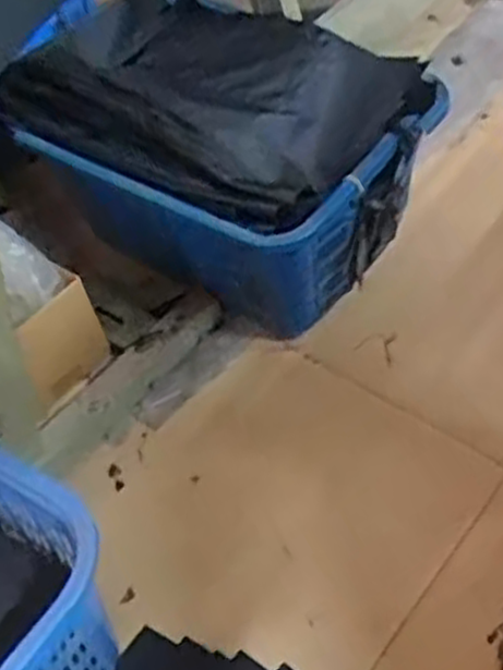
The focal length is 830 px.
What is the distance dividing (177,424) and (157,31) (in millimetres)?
552

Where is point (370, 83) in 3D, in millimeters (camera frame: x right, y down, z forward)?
(157, -331, 1095)

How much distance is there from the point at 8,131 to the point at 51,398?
36.6cm

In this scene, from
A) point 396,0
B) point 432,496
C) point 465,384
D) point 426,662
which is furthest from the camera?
point 396,0

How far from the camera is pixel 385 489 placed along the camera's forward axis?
1057 mm

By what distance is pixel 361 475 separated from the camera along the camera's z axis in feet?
3.52

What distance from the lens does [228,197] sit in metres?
1.02

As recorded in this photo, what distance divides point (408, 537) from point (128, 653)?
367 mm

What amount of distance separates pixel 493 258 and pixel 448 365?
0.668ft

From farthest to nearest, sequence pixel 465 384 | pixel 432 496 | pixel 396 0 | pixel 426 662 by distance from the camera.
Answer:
pixel 396 0 > pixel 465 384 > pixel 432 496 > pixel 426 662

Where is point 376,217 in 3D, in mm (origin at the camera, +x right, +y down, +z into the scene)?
(166, -156, 1095)

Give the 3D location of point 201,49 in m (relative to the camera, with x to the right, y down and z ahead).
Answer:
(-0.067, -0.384, 1.134)

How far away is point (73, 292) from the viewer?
1.10 m

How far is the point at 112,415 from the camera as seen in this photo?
115.8 cm

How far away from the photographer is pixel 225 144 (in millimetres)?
1048

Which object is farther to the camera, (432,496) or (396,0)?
(396,0)

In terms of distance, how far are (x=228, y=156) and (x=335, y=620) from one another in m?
0.58

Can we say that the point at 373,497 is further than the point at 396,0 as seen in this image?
No

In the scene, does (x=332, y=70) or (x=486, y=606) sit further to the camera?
(x=332, y=70)

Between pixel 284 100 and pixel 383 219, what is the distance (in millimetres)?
202

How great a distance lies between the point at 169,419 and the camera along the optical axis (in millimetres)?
1178

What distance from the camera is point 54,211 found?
4.641 ft

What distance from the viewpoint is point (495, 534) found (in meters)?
1.00
